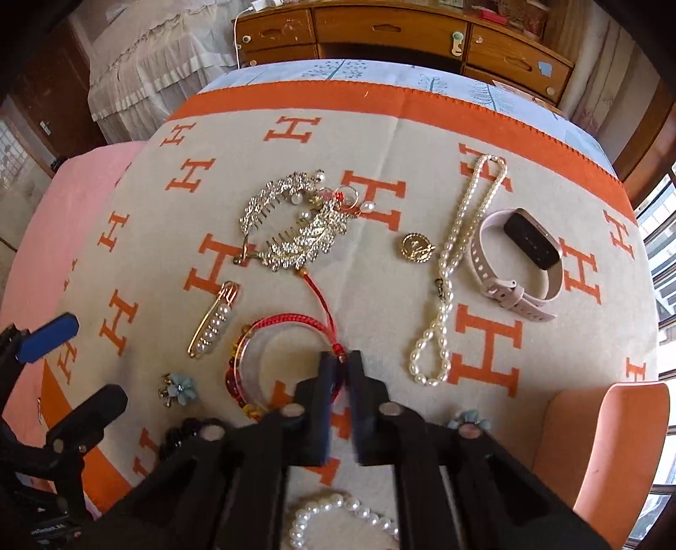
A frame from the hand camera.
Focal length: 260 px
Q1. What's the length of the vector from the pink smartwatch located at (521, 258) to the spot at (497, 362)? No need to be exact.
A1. 7 centimetres

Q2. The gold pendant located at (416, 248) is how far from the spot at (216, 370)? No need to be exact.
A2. 14 centimetres

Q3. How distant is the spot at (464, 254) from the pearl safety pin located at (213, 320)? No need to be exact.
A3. 16 centimetres

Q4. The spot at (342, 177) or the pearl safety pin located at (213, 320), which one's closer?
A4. the pearl safety pin located at (213, 320)

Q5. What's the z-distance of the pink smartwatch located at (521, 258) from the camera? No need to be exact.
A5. 14 centimetres

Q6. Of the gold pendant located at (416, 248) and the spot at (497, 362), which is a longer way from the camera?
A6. the gold pendant located at (416, 248)

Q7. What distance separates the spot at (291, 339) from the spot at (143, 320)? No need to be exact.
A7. 12 centimetres

